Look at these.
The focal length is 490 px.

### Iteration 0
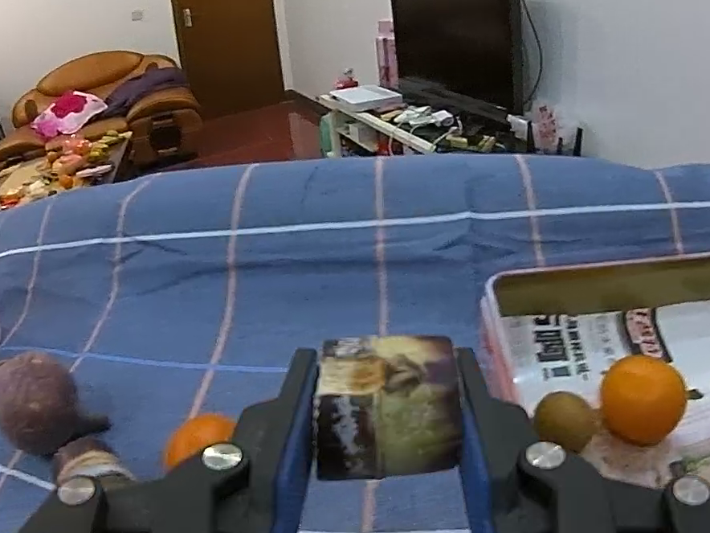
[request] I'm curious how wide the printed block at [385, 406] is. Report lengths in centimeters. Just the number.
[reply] 2.9

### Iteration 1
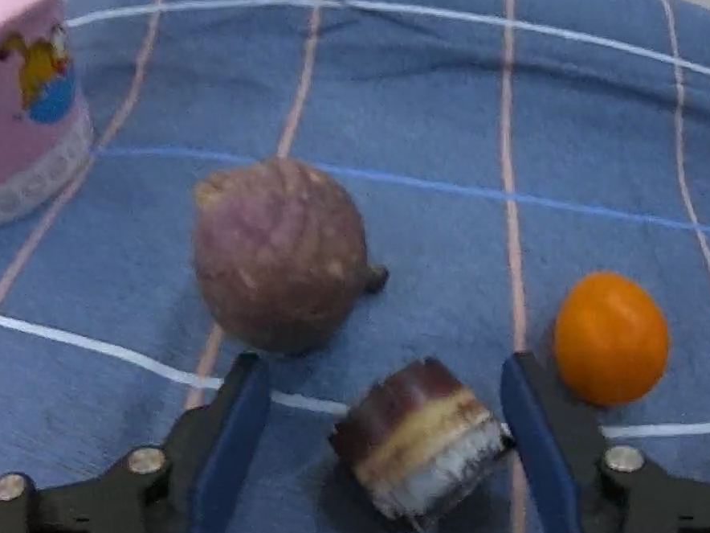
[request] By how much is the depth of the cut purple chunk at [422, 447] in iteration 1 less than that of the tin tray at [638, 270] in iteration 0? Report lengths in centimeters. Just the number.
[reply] 13.3
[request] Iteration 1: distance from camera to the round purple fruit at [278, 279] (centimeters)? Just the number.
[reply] 10.7
